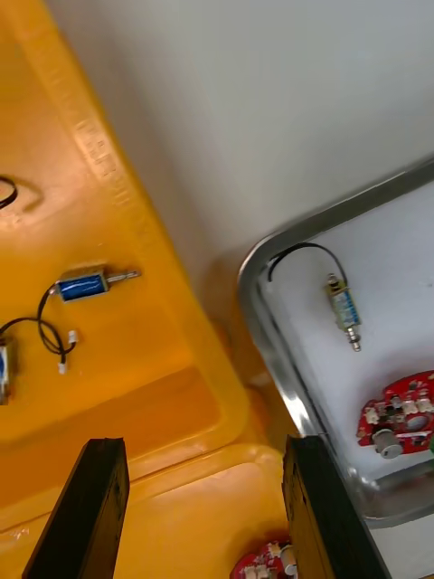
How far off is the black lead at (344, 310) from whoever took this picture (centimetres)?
The black lead at (344, 310) sits 22.6 centimeters from the camera.
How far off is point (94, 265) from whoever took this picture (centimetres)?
Point (94, 265) sits 23.5 centimeters from the camera.
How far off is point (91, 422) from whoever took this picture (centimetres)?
Point (91, 422) sits 25.6 centimeters from the camera.
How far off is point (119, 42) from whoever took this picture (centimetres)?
Point (119, 42) sits 19.8 centimeters from the camera.
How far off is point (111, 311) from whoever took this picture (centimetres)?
Point (111, 311) sits 24.6 centimeters from the camera.
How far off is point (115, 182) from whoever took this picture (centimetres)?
Point (115, 182) sits 15.9 centimeters from the camera.
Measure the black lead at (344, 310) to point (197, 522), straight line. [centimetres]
The estimated distance from point (197, 522) to the black lead at (344, 310) is 22.7 centimeters.
